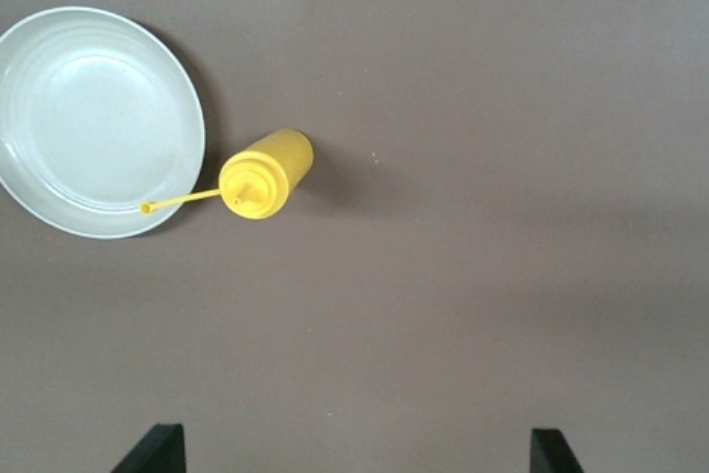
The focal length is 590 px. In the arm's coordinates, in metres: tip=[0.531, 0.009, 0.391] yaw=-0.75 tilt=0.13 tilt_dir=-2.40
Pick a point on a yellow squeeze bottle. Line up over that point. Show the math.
Yellow squeeze bottle: pixel (263, 176)
Where the gripper would land: (389, 189)
Offset right in the image ≈ -0.081 m
Offset up in the image ≈ 0.037 m
Image right, in the arm's axes = (cos(yaw), sin(yaw)) = (cos(-0.75), sin(-0.75)) = (0.732, -0.682)
Image up, in the arm's axes = (-sin(yaw), cos(yaw)) = (0.682, 0.732)
Move = offset right · image right + offset up · image up = -0.081 · (0.732, -0.682) + 0.037 · (0.682, 0.732) = (-0.034, 0.082) m
New position = tip + move = (0.531, 0.009) + (-0.034, 0.082) = (0.497, 0.091) m
Length of the move = √((-0.034)² + 0.082²) = 0.089 m
Lined up already (within 0.02 m)? 0.089 ≥ 0.02, so no
